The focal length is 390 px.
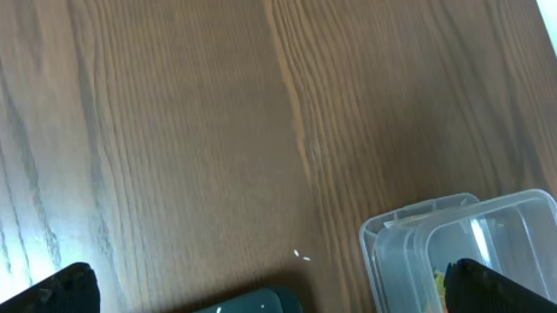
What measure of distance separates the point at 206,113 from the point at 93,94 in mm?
107

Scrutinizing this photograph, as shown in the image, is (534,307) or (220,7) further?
(220,7)

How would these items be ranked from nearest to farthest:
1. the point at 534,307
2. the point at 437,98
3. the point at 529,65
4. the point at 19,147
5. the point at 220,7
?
the point at 534,307 < the point at 19,147 < the point at 220,7 < the point at 437,98 < the point at 529,65

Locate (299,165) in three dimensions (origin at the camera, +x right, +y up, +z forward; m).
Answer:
(0.021, -0.009, 0.392)

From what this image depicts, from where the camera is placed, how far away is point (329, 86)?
413mm

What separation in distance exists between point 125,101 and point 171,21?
3.74 inches

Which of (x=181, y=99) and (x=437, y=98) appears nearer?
(x=181, y=99)

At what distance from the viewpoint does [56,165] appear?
34.4cm

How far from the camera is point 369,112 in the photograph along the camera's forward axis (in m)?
0.417

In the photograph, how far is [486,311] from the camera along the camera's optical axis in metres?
0.082

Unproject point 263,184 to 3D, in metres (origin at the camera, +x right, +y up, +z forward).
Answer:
(-0.015, -0.027, 0.381)

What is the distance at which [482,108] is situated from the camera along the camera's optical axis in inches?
17.69

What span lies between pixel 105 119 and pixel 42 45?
0.093 metres

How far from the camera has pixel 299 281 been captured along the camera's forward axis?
0.375m

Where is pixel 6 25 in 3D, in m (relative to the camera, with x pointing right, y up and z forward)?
(-0.254, 0.122, 0.352)

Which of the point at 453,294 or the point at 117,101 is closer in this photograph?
the point at 453,294

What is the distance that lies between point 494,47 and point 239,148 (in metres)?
0.332

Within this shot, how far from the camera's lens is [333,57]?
41.9 centimetres

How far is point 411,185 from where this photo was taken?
415 millimetres

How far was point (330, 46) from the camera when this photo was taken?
42.1 cm

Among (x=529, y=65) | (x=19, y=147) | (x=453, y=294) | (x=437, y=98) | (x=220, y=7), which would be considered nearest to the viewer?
(x=453, y=294)

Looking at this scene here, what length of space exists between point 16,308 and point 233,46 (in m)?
0.357

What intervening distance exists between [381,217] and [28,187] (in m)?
0.331
